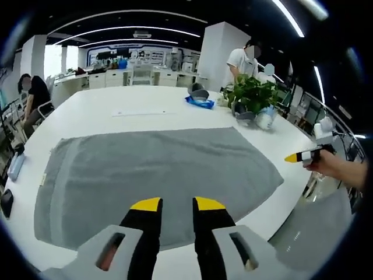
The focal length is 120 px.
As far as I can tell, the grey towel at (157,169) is 27.9 cm from the camera.
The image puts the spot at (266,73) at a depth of 176.7 cm.
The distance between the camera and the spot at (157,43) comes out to 449.0 cm.
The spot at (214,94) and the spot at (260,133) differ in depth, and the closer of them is the spot at (260,133).
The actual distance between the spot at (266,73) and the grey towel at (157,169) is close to 272.2 cm.
